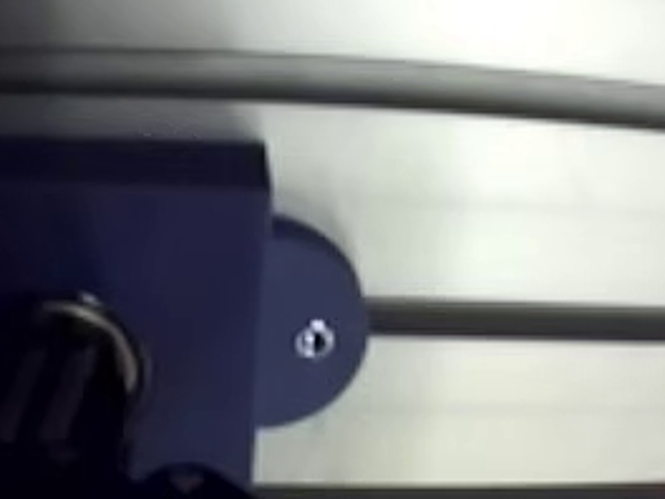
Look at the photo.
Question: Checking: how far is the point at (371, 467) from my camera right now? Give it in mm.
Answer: 221 mm.

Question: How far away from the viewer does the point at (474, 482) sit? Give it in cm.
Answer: 22.5 cm.

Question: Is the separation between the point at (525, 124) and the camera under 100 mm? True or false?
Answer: False.

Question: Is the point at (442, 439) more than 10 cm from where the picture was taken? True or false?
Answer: True.

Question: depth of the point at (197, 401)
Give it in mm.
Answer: 179 mm.

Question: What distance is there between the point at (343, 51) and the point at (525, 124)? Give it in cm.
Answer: 3.9 cm.

